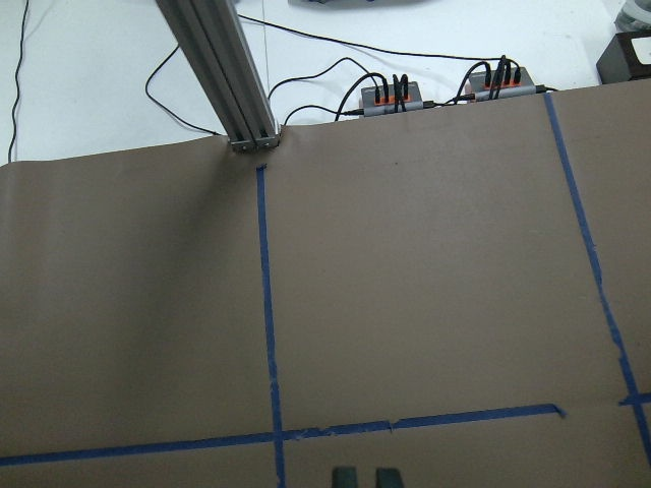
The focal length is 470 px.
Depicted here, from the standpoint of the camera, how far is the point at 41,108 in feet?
2.82

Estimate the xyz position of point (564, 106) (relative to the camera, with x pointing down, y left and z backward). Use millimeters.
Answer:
(-184, -320, -634)

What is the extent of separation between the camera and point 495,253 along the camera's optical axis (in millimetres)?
578

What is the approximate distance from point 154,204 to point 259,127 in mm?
182

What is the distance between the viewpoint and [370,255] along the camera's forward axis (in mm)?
592

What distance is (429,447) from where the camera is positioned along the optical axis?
1.688ft

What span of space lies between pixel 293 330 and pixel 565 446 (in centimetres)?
32.3

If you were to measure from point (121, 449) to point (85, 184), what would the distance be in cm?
36.1

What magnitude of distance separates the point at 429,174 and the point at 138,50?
61.6 centimetres

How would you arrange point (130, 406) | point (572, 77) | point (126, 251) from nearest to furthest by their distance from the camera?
1. point (130, 406)
2. point (126, 251)
3. point (572, 77)

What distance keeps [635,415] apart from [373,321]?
0.30 metres

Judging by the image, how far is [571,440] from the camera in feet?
1.65

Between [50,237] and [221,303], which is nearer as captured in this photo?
[221,303]

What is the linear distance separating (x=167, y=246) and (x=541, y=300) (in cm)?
47.4

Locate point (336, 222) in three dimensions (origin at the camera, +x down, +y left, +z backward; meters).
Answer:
(-0.026, -0.012, -0.611)

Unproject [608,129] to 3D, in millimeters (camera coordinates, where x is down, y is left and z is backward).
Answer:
(-148, -370, -616)

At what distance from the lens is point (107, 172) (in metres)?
0.67

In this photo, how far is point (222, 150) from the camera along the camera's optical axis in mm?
663

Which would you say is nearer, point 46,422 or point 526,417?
point 526,417

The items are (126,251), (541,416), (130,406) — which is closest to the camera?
(541,416)

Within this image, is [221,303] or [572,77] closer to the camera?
[221,303]

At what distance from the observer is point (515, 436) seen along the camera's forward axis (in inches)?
20.06

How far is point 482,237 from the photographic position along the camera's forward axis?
1.922 feet
